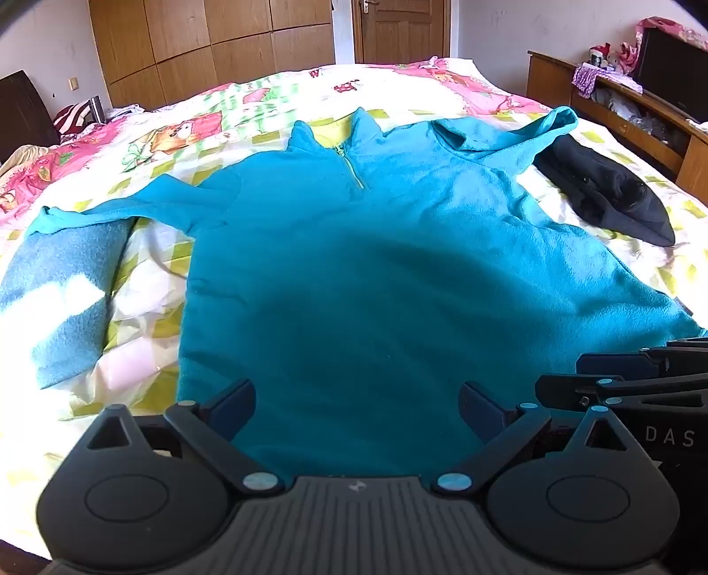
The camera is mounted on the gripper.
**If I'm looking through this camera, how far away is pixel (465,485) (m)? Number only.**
0.058

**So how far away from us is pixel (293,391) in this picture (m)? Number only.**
0.221

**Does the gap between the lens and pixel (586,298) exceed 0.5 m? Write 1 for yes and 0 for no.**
0

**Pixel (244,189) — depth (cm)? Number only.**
41.7

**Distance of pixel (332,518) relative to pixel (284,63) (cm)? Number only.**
244.0

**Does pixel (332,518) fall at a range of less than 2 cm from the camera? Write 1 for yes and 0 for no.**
0

